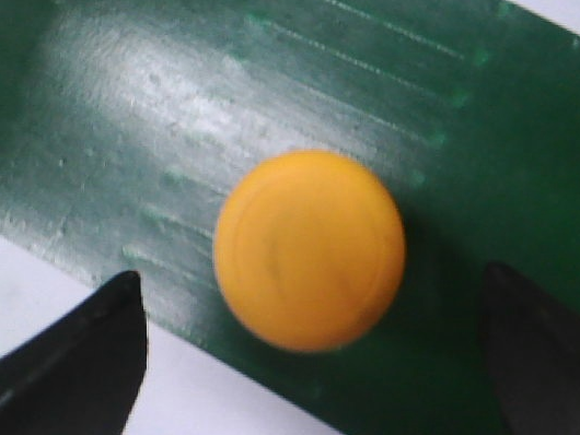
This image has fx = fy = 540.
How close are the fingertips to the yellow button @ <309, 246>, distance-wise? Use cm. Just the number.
1.5
